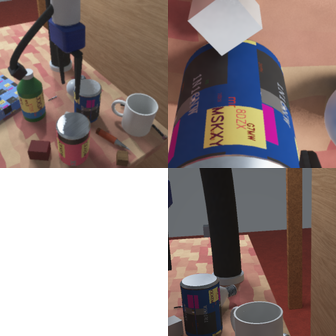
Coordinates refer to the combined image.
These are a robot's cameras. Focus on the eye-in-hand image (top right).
1. Compute the depth of the block at (x=225, y=13) in camera coordinates.
[A] 19.1 cm
[B] 12.3 cm
A
2. Compute the depth of the can at (x=233, y=131) in camera coordinates.
[A] 27.2 cm
[B] 75.1 cm
[C] 16.4 cm
[D] 45.2 cm
C
3. Compute the depth of the spot at (x=218, y=41) in camera coordinates.
[A] 9.4 cm
[B] 20.2 cm
B
4. Compute the depth of the spot at (x=294, y=61) in camera coordinates.
[A] 25.2 cm
[B] 11.6 cm
A
5. Compute the depth of the spot at (x=283, y=43) in camera coordinates.
[A] 2.6 cm
[B] 5.5 cm
[C] 24.2 cm
[D] 11.5 cm
C
